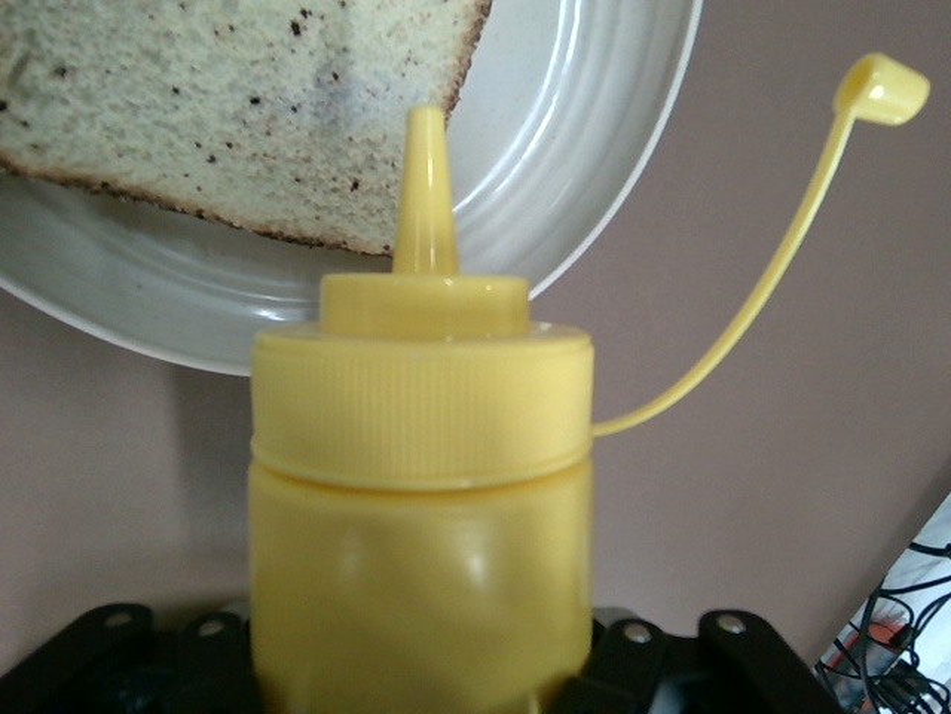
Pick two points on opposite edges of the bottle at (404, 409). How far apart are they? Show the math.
Real size ~ 5.4 cm
Edges: (253, 409), (590, 411)
Size in pixels = sqrt((590 - 253)**2 + (411 - 409)**2) = 337 px
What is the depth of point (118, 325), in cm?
15.0
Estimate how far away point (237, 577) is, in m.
0.24
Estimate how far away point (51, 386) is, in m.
0.17
